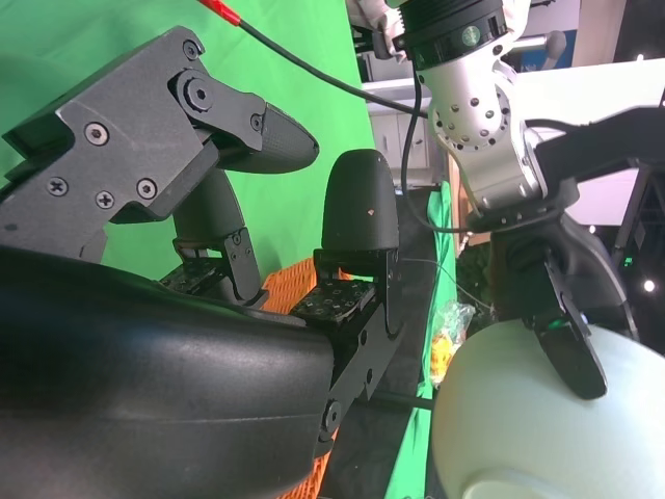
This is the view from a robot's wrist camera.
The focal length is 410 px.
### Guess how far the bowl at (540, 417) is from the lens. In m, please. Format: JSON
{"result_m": 0.231}

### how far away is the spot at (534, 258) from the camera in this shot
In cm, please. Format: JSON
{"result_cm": 27.0}

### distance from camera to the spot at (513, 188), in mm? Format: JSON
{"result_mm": 264}

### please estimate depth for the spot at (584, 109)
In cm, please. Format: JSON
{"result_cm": 210.9}

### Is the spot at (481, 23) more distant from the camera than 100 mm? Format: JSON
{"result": true}

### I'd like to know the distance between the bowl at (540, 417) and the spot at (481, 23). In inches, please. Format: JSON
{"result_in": 9.1}

